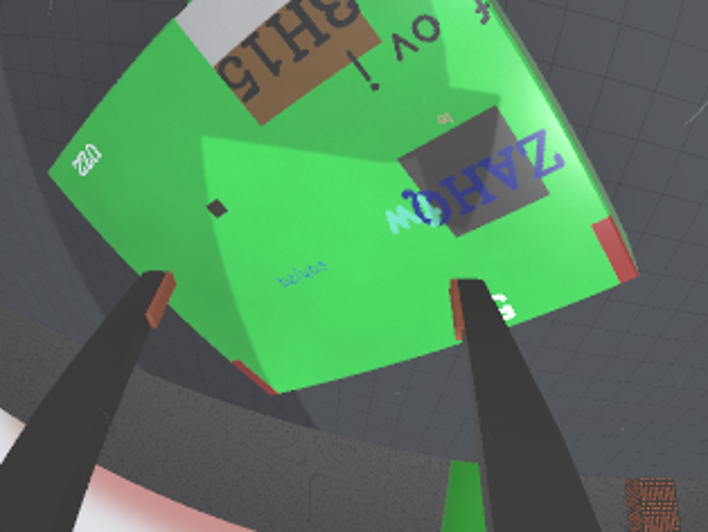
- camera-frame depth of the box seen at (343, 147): 12.2 centimetres
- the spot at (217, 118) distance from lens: 12.5 centimetres
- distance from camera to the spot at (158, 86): 12.3 centimetres
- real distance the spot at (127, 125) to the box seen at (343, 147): 7.0 centimetres
